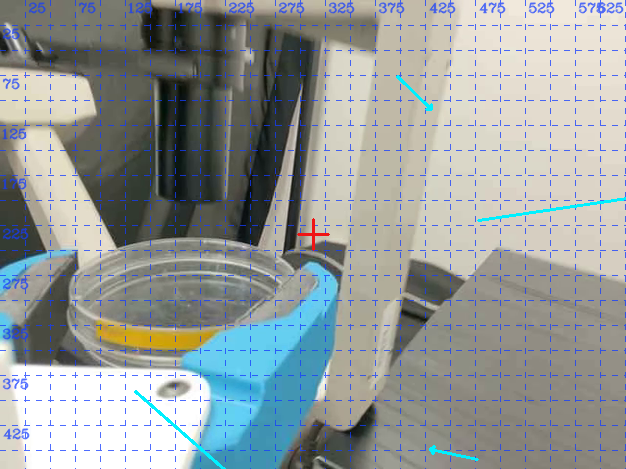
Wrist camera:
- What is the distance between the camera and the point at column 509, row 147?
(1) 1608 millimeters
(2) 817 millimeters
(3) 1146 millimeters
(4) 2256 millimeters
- 2
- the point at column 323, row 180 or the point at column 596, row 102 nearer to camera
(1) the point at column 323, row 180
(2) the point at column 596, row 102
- 2
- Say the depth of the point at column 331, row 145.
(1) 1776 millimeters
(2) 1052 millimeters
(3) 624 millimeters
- 2
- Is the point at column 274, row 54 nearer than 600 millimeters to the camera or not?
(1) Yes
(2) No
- 2
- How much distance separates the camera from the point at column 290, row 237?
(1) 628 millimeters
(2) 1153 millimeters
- 2
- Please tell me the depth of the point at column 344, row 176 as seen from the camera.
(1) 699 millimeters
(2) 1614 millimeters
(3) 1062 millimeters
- 3
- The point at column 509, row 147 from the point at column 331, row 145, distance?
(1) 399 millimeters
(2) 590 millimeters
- 1
